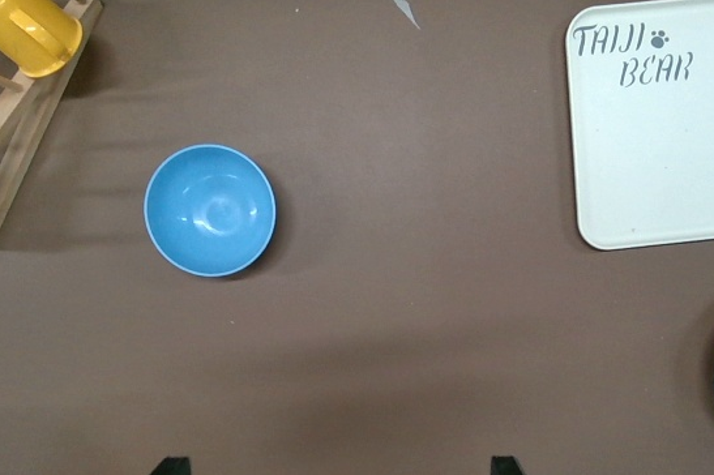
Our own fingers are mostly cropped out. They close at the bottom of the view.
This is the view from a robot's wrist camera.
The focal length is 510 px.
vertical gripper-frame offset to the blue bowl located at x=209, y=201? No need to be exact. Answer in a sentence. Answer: Seen from the wrist camera, the blue bowl sits off the gripper axis vertically, at 11 cm up.
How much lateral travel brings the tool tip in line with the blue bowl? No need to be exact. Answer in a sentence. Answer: The arm's lateral step to align the jaws with the blue bowl is 17 cm left.
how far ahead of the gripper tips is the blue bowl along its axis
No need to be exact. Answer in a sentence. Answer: To be level with the blue bowl, the gripper must still advance 40 cm.
